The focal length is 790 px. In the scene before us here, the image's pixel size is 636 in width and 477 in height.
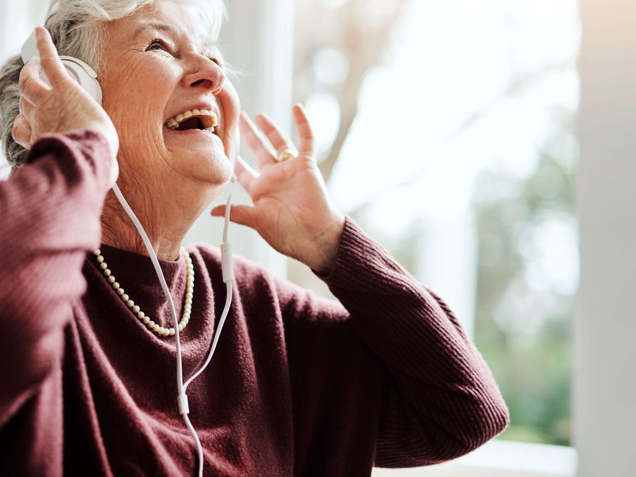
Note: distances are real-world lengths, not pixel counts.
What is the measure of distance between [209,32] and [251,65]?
42 centimetres

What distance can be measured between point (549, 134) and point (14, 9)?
3.88 metres

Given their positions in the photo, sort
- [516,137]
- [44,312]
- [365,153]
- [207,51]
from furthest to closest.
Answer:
[516,137]
[365,153]
[207,51]
[44,312]

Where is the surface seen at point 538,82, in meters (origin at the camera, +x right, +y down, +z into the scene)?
(0.96, -0.68, 3.60)

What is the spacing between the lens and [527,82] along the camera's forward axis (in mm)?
3565

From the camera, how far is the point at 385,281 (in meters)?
1.11

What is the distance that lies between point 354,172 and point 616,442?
1.38 meters

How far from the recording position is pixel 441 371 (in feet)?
3.69

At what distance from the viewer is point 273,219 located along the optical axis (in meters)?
1.18

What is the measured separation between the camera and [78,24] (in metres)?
1.09

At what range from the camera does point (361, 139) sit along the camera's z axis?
8.32 ft

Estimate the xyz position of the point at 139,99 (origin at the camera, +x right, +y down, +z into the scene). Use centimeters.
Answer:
(-24, -19, 104)

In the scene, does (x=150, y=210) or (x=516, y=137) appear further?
(x=516, y=137)

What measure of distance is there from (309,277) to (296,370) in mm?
1602

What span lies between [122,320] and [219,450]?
0.68 feet

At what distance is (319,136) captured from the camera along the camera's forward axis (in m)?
2.30

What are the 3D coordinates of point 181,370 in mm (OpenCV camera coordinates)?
(-174, 169, 996)

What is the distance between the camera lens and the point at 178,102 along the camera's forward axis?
1.07m

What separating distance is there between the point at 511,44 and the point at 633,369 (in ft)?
8.20

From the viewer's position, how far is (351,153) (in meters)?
2.40

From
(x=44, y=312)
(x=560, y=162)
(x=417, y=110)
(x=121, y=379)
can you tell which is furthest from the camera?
(x=560, y=162)

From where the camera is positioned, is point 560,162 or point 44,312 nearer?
point 44,312

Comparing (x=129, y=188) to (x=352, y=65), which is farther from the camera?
(x=352, y=65)
